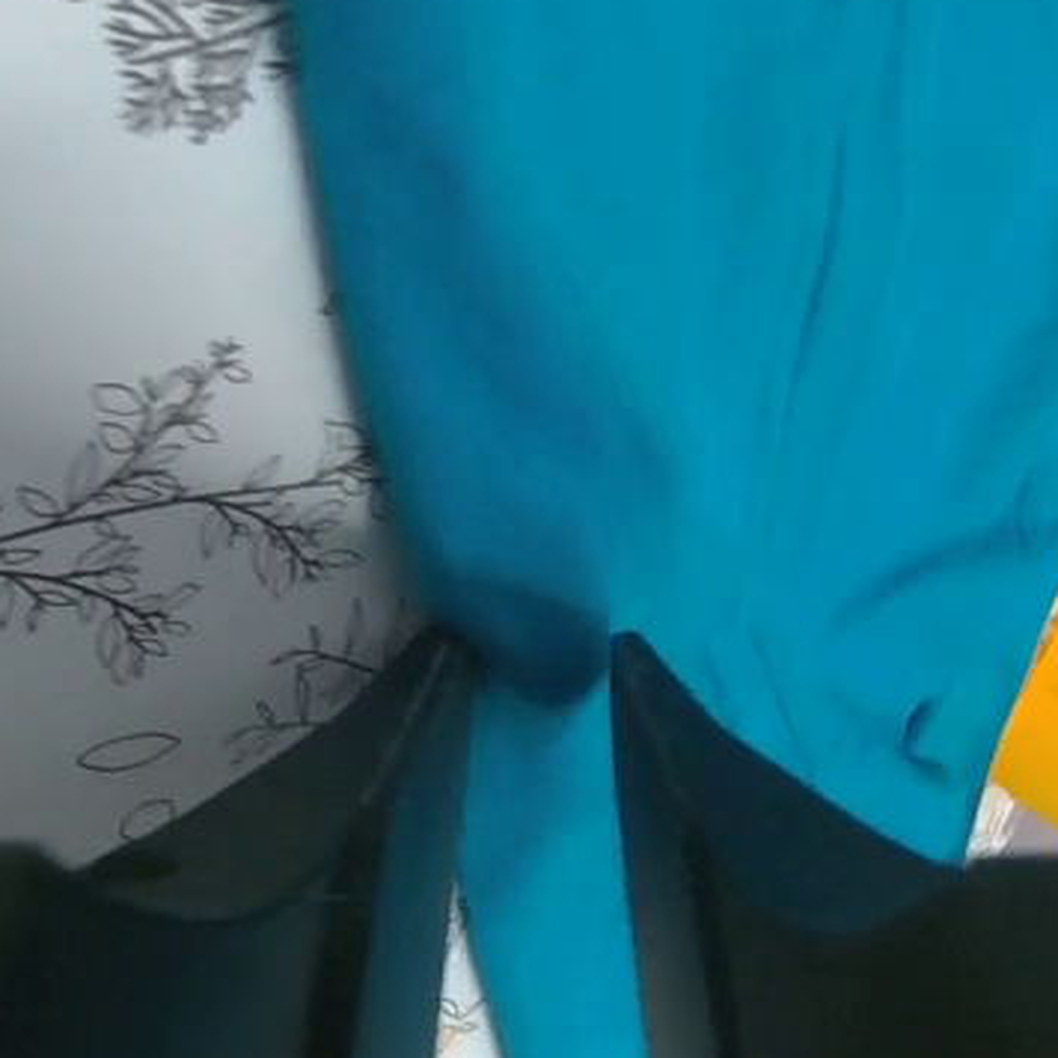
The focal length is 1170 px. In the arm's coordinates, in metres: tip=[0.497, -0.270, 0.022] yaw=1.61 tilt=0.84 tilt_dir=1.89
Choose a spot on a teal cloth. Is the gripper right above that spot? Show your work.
Teal cloth: pixel (744, 117)
Where the gripper would land: (515, 645)
Gap right in the picture ≈ 0.042 m
Gap up in the picture ≈ 0.057 m
Picture right, in the arm's axes = (cos(yaw), sin(yaw)) = (cos(1.61), sin(1.61)) = (-0.039, 0.999)
Picture up, in the arm's axes = (-sin(yaw), cos(yaw)) = (-0.999, -0.039)
Move = gap right × picture right + gap up × picture up = 0.042 × (-0.039, 0.999) + 0.057 × (-0.999, -0.039) = (-0.059, 0.040) m
Target = tip + move = (0.497, -0.270) + (-0.059, 0.040) = (0.438, -0.230) m
Distance to move = √((-0.059)² + 0.040²) = 0.071 m
Lined up (within 0.02 m)? 0.071 ≥ 0.02, so no
